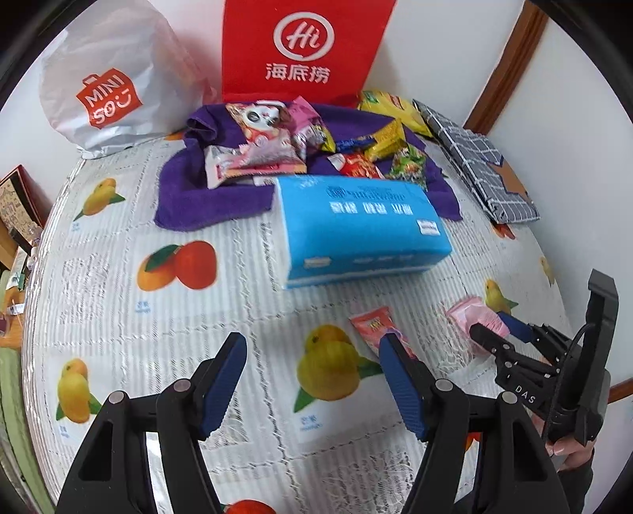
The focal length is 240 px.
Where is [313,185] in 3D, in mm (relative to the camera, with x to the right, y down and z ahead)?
(1, -75, 194)

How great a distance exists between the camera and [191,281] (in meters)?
0.200

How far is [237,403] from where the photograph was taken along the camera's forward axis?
0.527 feet

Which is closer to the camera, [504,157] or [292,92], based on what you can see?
[292,92]

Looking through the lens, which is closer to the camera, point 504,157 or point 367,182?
point 367,182

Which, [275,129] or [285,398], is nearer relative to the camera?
[285,398]

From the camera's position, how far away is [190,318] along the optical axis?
186mm

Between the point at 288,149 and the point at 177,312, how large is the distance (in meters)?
0.183

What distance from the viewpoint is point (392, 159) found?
32.2cm

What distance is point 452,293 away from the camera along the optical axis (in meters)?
0.250

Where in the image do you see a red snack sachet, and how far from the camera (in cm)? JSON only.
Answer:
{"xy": [374, 322], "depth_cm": 20.5}

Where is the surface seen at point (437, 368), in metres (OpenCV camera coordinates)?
(0.120, 0.090, 0.200)

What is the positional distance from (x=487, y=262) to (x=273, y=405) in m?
0.329

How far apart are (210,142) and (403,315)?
0.316 meters

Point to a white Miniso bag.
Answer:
(103, 82)

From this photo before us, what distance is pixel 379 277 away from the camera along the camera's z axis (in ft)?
0.781

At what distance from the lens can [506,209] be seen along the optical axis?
12.90 inches

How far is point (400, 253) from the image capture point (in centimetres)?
18.9

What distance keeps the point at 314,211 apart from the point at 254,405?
0.510 ft
